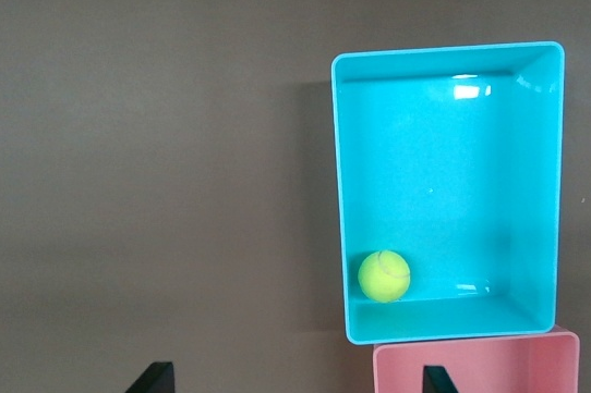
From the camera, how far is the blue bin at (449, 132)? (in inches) 21.5 in
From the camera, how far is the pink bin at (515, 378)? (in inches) 23.6 in
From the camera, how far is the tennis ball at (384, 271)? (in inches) 20.6 in
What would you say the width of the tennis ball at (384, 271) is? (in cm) 6.4 cm
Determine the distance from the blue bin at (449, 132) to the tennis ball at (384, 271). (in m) 0.200 m
